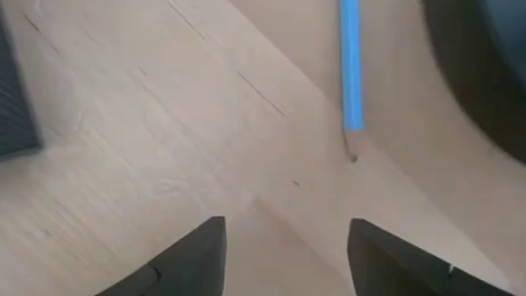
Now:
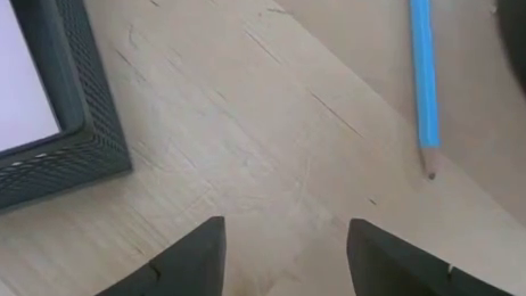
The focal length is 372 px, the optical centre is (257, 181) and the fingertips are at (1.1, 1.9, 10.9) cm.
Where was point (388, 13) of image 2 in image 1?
out of view
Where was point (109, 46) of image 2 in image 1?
[17, 11]
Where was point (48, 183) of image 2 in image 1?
out of view
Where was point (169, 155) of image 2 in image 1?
[83, 132]
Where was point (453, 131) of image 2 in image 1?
[377, 115]
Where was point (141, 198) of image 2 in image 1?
[52, 178]
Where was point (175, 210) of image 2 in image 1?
[90, 190]
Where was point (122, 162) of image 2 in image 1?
[24, 137]
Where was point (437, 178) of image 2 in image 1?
[359, 161]
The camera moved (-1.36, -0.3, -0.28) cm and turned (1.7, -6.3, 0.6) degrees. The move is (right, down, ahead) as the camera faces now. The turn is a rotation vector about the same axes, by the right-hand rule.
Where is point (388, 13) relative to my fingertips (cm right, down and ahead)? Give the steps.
Match in image 1: out of view, so can't triangulate
Depth by eye ≈ 15.5 cm
Right of the camera = (x - centre x) × depth / focal length = (388 - 257) × 15.5 / 372 = 5.5 cm
Down from the camera = (y - centre y) × depth / focal length = (13 - 181) × 15.5 / 372 = -7.0 cm
From the fingertips = (right, down, depth) - fingertips = (5.5, -7.0, 15.5) - (1.1, 1.9, 10.9) = (4.4, -8.9, 4.6) cm
Between the fingers? no
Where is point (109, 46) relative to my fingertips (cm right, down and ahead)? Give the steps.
Match in image 1: (17, 11)
Lens distortion: small
Corrected for the turn = (17, 11) rotated by (-1.7, 6.3, -0.6) degrees = (72, 36)
Parallax in x = 72 - 109 = -37 px
Pixels from centre = 72 - 257 = -185 px
Depth = (focal length × move right - pixels from centre × move ahead) / parallax = (372 × (-1.36) - (-185) × (-0.28)) / (-37) = (-505.92 - 51.8) / (-37) = -557.72 / (-37) = 15.1 cm
Right of the camera = (x - centre x) × depth / focal length = (109 - 257) × 15.1 / 372 = -6.0 cm
Down from the camera = (y - centre y) × depth / focal length = (46 - 181) × 15.1 / 372 = -5.5 cm
From the fingertips = (right, down, depth) - fingertips = (-6.0, -5.5, 15.1) - (1.1, 1.9, 10.9) = (-7.1, -7.4, 4.2) cm
Between the fingers? no
